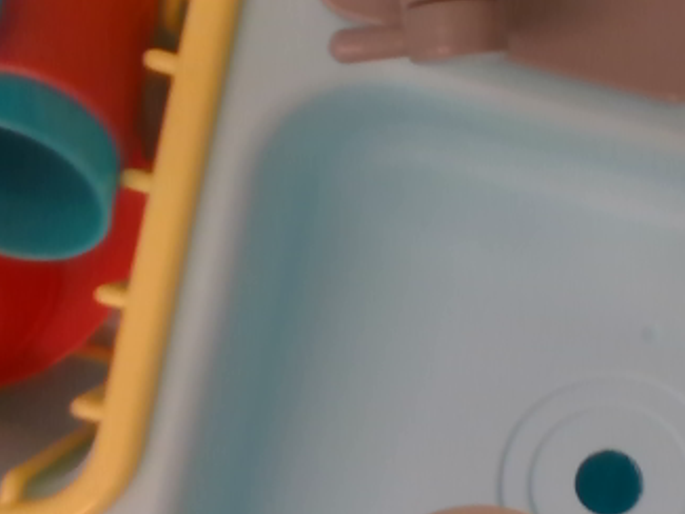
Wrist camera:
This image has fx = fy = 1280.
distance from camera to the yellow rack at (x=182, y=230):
10.8 in
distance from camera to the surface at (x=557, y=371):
13.1 in
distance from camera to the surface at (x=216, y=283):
11.0 in
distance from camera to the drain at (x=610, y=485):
13.1 in
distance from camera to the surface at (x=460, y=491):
13.3 in
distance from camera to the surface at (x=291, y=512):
13.5 in
